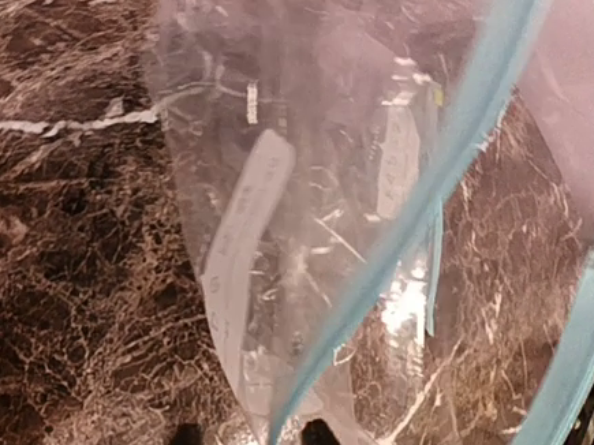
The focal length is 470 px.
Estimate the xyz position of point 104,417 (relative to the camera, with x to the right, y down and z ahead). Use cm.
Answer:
(-7.5, 8.0, 16.6)

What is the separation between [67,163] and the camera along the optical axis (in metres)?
0.186

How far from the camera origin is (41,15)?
0.194 meters

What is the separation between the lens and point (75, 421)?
0.159m

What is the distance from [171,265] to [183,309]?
0.020 m

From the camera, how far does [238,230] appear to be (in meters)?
0.225

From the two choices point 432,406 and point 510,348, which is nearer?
point 432,406

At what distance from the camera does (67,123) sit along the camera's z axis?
0.623 feet

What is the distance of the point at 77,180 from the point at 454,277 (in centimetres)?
24.7

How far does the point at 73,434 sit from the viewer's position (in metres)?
0.157

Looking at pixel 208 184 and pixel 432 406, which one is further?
pixel 432 406

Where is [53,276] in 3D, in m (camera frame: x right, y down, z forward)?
(-0.097, 0.023, 0.171)

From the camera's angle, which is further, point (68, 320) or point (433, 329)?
point (433, 329)

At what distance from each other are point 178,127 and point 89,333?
10.8cm

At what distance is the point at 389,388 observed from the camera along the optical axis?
0.253 metres

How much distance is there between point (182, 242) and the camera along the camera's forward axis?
0.683 ft

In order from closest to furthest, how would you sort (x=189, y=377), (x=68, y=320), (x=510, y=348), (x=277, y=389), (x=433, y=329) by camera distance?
1. (x=68, y=320)
2. (x=189, y=377)
3. (x=277, y=389)
4. (x=433, y=329)
5. (x=510, y=348)

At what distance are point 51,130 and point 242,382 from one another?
143mm

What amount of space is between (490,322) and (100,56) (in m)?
0.313

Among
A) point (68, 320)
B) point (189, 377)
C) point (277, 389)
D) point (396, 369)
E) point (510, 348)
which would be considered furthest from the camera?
point (510, 348)

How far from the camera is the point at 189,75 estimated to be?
0.770 ft

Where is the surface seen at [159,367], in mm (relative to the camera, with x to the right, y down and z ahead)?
(-57, 62, 186)

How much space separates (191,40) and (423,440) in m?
0.270
